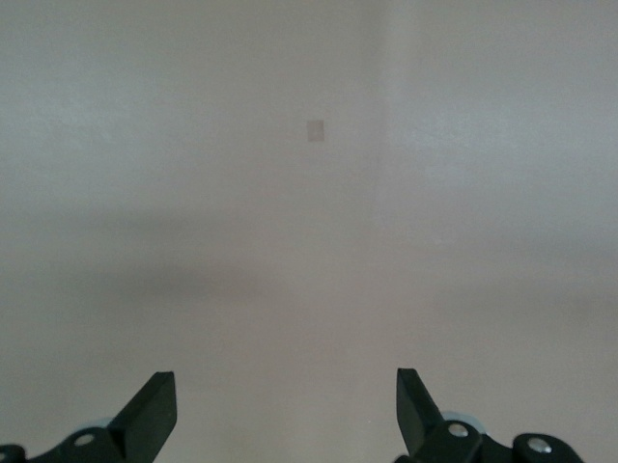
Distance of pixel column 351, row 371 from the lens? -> 599 millimeters
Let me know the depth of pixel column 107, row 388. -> 593 millimeters
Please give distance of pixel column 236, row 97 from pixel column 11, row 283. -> 437 millimeters
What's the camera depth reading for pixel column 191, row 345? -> 584 millimeters
